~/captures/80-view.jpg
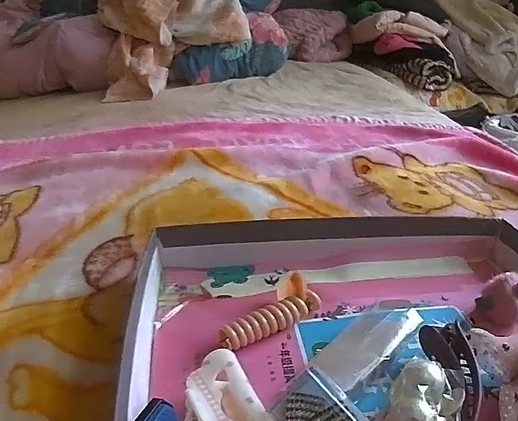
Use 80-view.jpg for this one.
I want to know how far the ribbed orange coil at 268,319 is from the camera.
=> 10.3 in
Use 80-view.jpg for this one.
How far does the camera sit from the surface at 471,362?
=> 7.9 in
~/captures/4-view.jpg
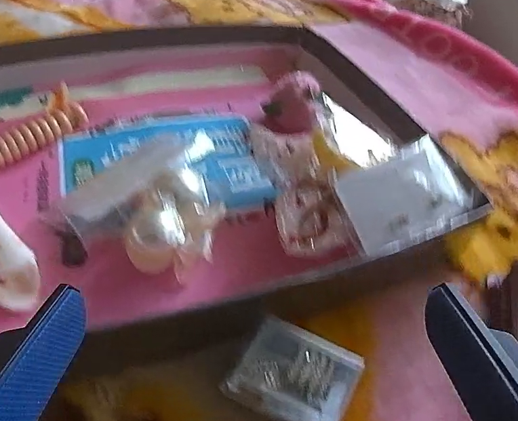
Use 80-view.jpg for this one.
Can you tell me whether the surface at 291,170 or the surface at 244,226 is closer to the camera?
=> the surface at 244,226
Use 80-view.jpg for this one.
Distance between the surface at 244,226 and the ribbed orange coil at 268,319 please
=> 3.5 in
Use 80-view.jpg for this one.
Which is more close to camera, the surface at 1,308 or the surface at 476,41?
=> the surface at 1,308
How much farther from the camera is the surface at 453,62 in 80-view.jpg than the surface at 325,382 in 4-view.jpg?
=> 53.1 in
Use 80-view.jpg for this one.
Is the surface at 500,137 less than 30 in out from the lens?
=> no
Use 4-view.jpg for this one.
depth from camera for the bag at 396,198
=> 7.1 in
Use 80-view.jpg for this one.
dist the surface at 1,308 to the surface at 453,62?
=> 64.6 in
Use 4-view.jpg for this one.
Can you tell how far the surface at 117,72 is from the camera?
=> 11.2 in
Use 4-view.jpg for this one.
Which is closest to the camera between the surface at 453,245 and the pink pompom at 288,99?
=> the surface at 453,245
